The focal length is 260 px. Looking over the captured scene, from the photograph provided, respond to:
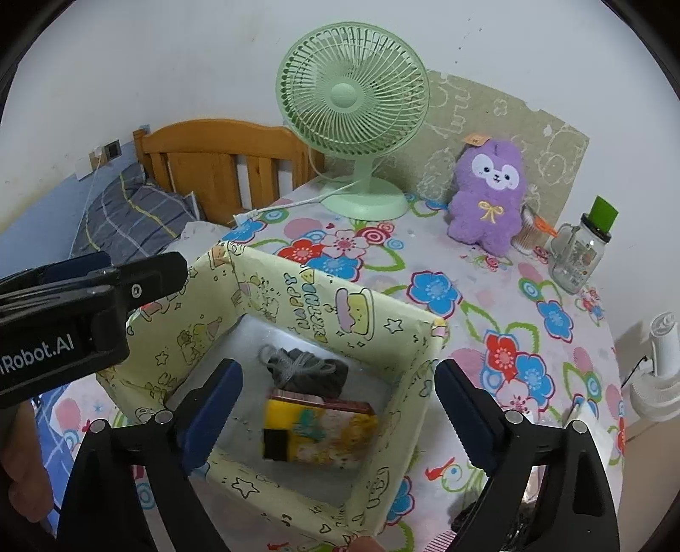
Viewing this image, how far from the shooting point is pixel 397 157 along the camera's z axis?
506 millimetres

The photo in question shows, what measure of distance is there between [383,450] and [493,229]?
1.268 ft

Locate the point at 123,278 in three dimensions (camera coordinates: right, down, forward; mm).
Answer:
(-73, -4, 67)

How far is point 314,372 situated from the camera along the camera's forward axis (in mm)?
197

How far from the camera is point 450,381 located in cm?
9.6

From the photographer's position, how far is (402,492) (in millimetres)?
162

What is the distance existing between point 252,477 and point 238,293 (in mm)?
175

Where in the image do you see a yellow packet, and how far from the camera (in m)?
(319, 429), 0.157 m

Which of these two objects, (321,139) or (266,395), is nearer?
(266,395)

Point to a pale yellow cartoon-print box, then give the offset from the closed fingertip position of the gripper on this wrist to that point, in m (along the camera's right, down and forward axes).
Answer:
(340, 310), offset (0.001, -0.022, 0.068)

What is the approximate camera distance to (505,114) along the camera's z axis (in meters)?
0.335

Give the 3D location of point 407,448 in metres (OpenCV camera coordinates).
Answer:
(0.035, 0.078, 0.110)

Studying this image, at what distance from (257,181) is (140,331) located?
0.633 m

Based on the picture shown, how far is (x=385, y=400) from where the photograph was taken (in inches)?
8.41

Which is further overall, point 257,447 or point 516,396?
point 516,396

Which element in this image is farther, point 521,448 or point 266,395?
point 266,395

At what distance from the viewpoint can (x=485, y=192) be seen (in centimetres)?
36.2

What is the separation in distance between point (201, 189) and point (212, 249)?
2.540 feet

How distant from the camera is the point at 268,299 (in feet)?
0.743

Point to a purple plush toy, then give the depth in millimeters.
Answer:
(489, 200), 361 millimeters
